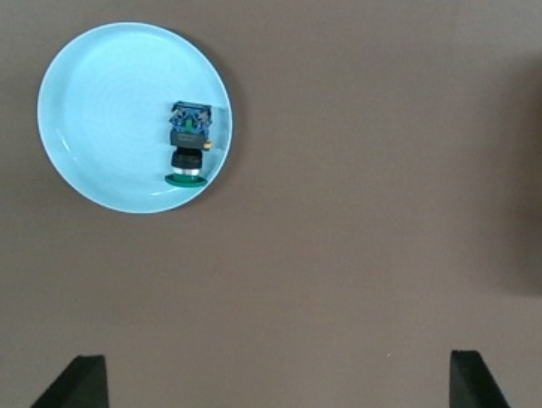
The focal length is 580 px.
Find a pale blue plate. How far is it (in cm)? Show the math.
Location: (113, 84)
Opposite edges: (38, 117), (231, 117)
Size in the image = 231 − 38 = 193 px
True size ≈ 18.5 cm
Distance = focal length × true size / size in the image = 580 × 18.5 / 193 = 55.6 cm
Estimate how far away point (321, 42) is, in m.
0.56
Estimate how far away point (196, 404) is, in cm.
64.4
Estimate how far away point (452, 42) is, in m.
0.56
